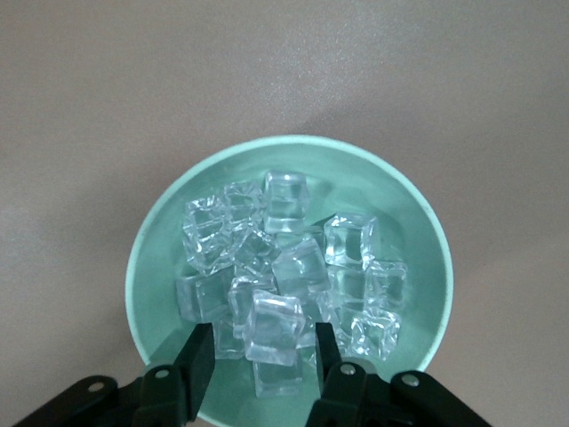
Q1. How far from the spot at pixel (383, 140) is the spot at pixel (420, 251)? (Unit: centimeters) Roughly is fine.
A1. Approx. 6 centimetres.

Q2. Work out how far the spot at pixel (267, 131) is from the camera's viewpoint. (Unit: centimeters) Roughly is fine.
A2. Approx. 18 centimetres.

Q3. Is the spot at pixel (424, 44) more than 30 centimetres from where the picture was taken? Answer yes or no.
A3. No.

